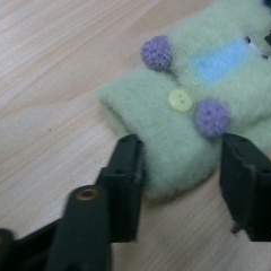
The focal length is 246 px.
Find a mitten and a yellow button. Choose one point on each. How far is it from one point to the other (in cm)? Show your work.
Mitten: pixel (217, 106), depth ≈ 10.3 cm
Yellow button: pixel (181, 100), depth ≈ 10.7 cm
Gap across the image ≈ 1.5 cm
Depth gap = 10.7 − 10.3 = 0.4 cm
Straight-line distance = √(gap across the image² + depth gap²) = √(1.5² + 0.4²) = 1.6 cm
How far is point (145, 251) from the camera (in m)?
0.101
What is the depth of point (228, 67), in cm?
11.0
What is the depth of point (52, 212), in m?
0.104
